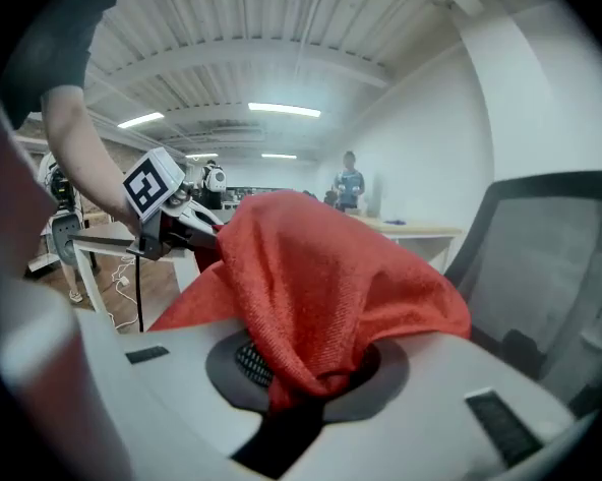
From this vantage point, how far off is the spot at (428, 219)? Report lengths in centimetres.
135.2 centimetres.

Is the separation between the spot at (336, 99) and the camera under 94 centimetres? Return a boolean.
False

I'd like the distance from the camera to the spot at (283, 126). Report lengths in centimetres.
355.2 centimetres.

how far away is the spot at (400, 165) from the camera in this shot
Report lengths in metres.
1.648 metres.

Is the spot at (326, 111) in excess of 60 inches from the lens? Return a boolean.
True

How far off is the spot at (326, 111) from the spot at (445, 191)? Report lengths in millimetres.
3080 millimetres.

